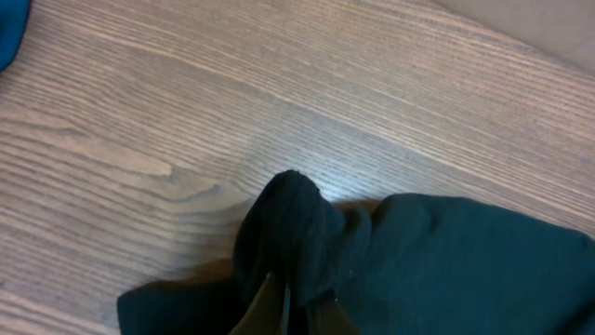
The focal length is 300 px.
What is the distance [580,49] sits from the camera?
0.305m

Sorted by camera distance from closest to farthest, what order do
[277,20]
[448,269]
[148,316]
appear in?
[148,316]
[448,269]
[277,20]

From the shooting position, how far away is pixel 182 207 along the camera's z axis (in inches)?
9.30

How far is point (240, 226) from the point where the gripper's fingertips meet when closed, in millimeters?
151

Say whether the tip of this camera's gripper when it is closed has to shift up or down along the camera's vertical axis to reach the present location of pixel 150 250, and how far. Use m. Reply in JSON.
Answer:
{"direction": "down", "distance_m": 0.029}

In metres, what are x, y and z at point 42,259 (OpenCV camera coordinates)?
(-0.185, 0.066, 0.215)

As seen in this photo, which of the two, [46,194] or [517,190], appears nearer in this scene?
[46,194]

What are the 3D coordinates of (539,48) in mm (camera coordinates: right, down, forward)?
(257, -127, 318)

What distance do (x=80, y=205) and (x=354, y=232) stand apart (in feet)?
0.697

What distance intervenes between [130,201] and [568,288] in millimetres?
379

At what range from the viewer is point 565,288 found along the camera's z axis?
0.871 feet

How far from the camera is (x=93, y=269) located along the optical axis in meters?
0.219

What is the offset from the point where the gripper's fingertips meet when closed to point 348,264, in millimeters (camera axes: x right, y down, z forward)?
(41, 44, 148)

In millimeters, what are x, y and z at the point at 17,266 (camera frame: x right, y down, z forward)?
(-199, 70, 212)

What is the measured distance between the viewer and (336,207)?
0.253 meters

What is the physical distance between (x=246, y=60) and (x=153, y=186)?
0.133 metres

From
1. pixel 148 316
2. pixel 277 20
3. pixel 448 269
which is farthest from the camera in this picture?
pixel 277 20

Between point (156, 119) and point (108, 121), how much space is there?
3.7cm

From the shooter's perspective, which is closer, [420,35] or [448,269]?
[448,269]

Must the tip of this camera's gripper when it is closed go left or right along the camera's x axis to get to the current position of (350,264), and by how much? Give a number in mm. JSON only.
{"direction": "right", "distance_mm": 42}

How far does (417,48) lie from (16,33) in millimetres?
347

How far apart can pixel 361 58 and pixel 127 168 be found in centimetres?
22.6

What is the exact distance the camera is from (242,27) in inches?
10.81

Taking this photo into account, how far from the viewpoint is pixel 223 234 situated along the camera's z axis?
9.31 inches

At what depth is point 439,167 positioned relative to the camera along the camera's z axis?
10.82 inches

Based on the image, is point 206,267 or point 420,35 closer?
point 206,267

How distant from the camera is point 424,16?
30.6cm
